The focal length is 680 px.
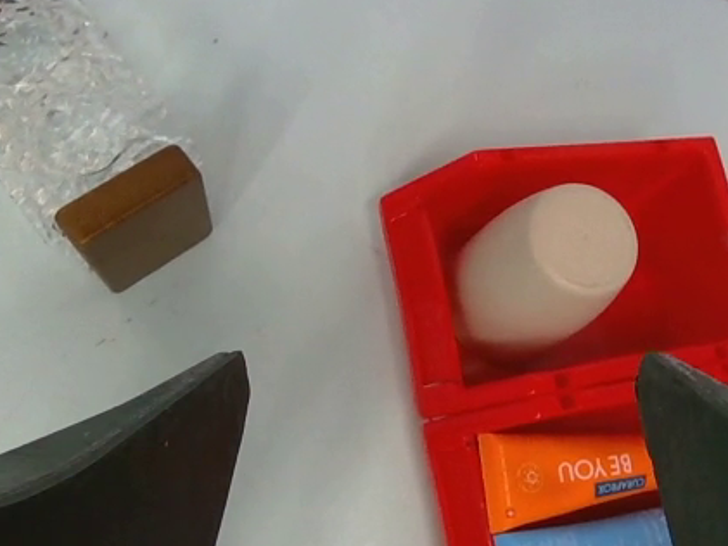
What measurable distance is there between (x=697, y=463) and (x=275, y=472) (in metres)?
0.264

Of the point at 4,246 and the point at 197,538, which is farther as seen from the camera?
the point at 4,246

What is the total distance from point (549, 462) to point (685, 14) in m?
0.344

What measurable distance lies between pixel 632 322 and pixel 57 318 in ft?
1.022

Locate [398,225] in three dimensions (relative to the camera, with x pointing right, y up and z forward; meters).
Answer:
(0.019, 0.024, 0.351)

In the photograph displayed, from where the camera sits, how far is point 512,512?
308 mm

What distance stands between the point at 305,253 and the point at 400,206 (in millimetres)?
62

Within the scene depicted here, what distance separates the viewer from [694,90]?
0.447 m

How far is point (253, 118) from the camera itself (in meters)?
0.395

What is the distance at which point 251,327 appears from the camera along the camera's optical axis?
0.361m

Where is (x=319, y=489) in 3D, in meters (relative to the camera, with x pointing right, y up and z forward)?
(-0.022, -0.109, 0.342)

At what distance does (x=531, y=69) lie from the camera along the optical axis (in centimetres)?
43.2

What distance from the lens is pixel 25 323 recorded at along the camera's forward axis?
0.348 m

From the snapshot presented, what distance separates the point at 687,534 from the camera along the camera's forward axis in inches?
4.44

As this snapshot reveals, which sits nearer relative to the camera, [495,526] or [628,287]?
[495,526]

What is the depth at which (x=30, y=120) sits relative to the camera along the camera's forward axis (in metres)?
0.308

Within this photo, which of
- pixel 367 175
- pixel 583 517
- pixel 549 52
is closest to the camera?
pixel 583 517

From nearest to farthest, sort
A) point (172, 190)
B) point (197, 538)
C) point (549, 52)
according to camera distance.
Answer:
1. point (197, 538)
2. point (172, 190)
3. point (549, 52)

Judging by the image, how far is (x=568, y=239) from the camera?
28.1 centimetres

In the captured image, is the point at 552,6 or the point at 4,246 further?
the point at 552,6

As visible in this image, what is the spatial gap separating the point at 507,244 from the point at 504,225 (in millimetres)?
12

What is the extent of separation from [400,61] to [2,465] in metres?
0.370

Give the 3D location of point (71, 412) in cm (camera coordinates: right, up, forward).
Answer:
(-13.8, -6.7, 33.9)
